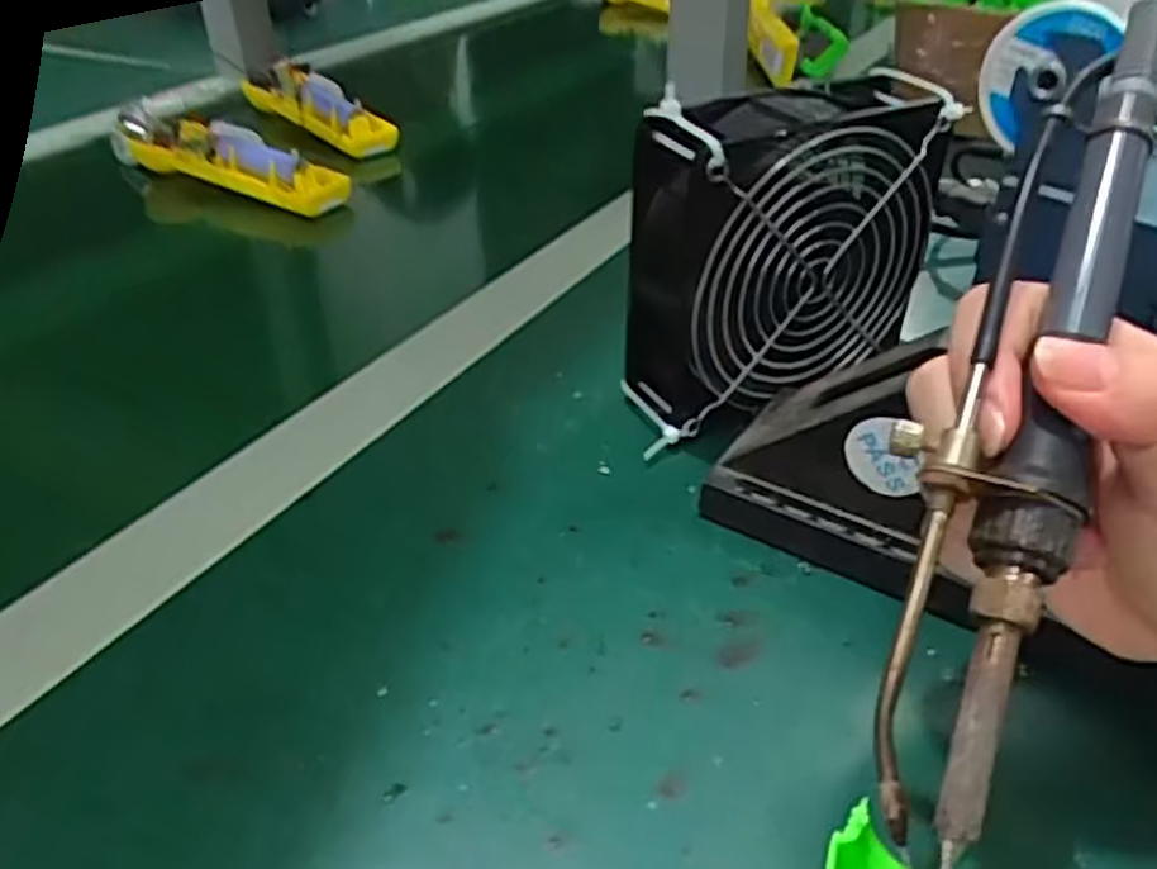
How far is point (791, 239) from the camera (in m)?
0.34
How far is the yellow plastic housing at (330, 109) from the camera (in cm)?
72.1
